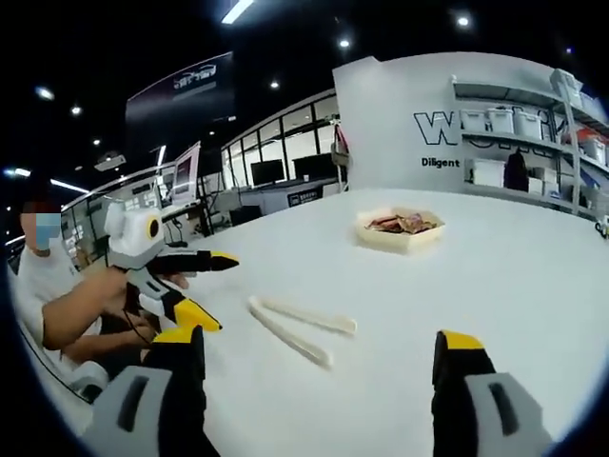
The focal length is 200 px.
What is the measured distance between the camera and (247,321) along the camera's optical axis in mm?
221

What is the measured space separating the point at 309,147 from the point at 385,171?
1786mm

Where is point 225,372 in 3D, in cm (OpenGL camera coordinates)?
(-8.7, -12.7, -14.7)

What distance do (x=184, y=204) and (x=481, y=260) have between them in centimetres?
96.2

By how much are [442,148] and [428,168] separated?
0.344 m

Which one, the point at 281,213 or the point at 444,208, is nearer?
the point at 444,208

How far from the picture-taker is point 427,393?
0.338 feet

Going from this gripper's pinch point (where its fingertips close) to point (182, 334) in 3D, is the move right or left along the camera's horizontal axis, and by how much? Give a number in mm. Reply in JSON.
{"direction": "left", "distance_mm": 82}

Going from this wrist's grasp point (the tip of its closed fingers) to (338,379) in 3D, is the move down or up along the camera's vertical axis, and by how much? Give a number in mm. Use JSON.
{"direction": "down", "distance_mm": 60}

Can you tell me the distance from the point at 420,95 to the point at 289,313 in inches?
111.24

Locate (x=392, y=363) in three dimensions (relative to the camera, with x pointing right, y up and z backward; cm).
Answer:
(6.7, -10.7, -14.2)

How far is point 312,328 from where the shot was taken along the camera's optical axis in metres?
0.201

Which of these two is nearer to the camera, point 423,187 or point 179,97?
point 179,97

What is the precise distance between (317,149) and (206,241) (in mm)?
3474

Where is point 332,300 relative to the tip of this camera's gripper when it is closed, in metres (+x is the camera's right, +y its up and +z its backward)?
(0.010, -0.020, -0.118)

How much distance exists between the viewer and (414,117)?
77.73 inches

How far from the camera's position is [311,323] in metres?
0.210

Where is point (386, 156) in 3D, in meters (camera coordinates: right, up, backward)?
(0.955, 1.129, -2.411)

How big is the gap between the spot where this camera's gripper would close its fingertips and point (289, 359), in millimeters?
76

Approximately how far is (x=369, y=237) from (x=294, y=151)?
397.4cm

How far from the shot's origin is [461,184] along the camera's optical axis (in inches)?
76.75

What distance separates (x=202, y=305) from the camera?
0.257 metres

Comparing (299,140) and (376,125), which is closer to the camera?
(376,125)

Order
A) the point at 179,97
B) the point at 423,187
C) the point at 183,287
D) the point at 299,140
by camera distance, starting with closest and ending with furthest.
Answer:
1. the point at 183,287
2. the point at 179,97
3. the point at 423,187
4. the point at 299,140

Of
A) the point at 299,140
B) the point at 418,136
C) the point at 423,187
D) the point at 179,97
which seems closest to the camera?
the point at 179,97

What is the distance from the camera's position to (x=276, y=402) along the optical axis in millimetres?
119

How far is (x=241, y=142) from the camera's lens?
4687mm
